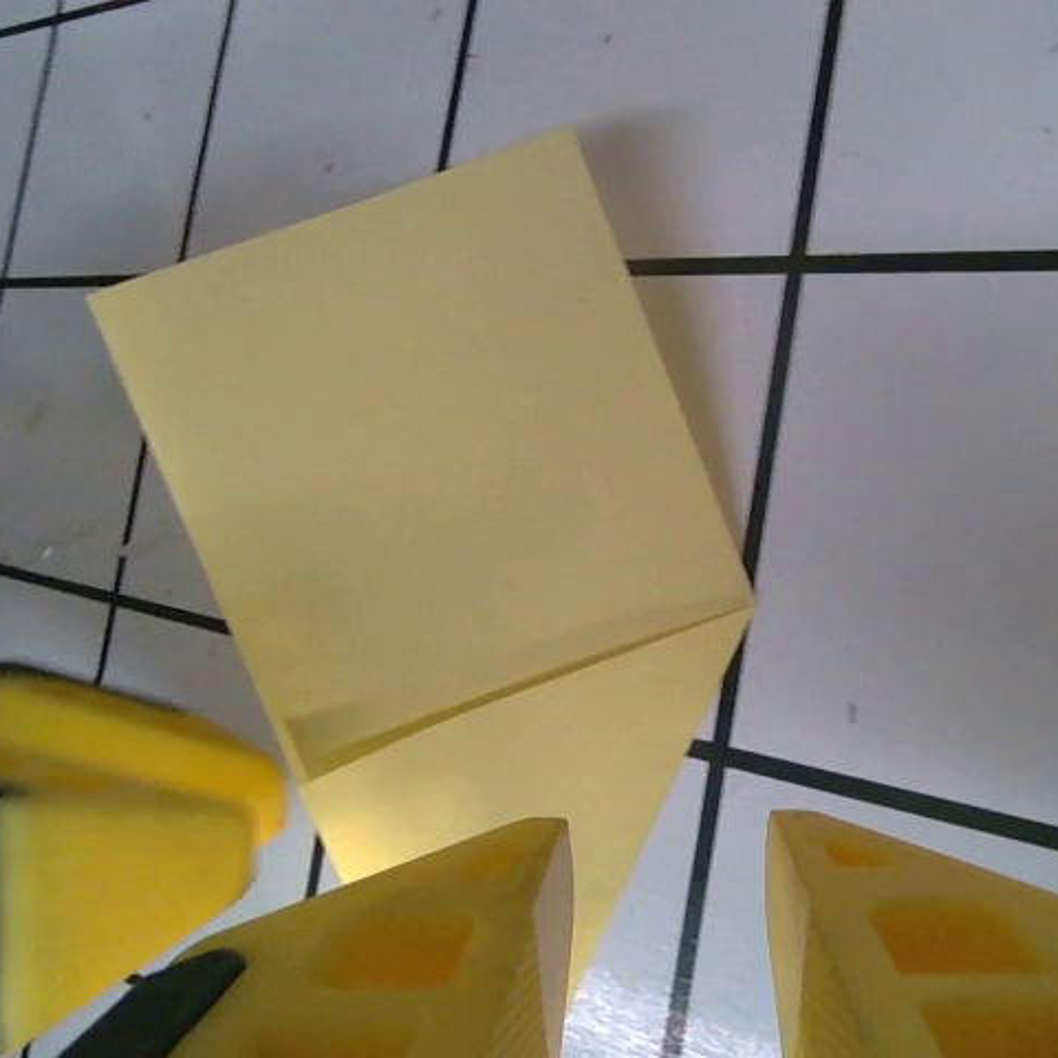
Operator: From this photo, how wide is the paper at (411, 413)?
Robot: 96 millimetres
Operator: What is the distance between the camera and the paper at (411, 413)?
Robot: 171 millimetres
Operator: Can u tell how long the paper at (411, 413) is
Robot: 153 millimetres
